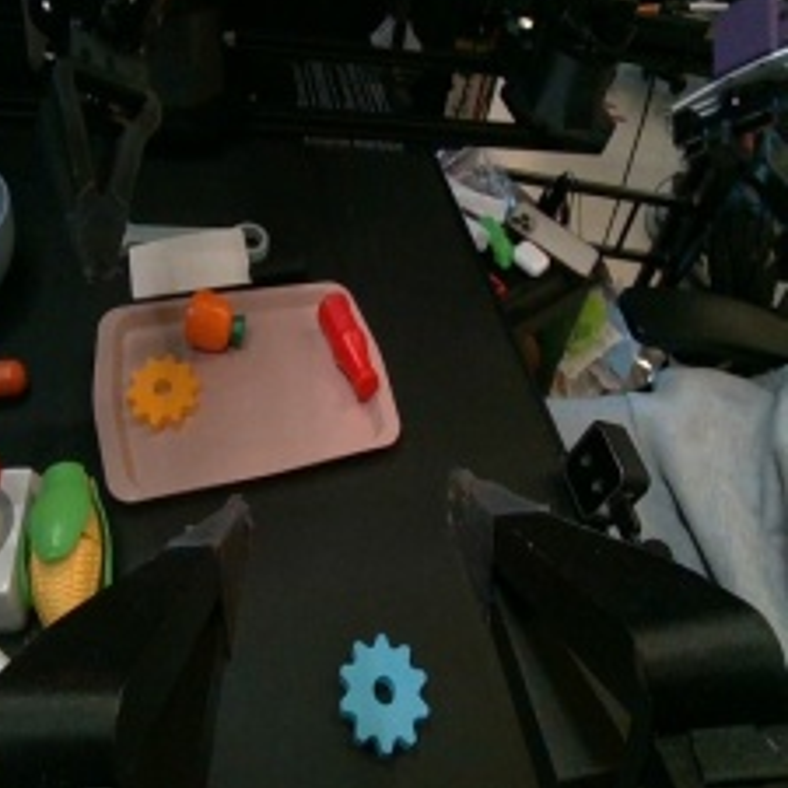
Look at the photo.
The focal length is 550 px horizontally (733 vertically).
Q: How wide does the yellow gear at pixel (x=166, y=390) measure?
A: 2.1 inches
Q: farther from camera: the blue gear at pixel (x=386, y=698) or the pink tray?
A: the pink tray
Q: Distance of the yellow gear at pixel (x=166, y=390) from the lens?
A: 17.1 inches
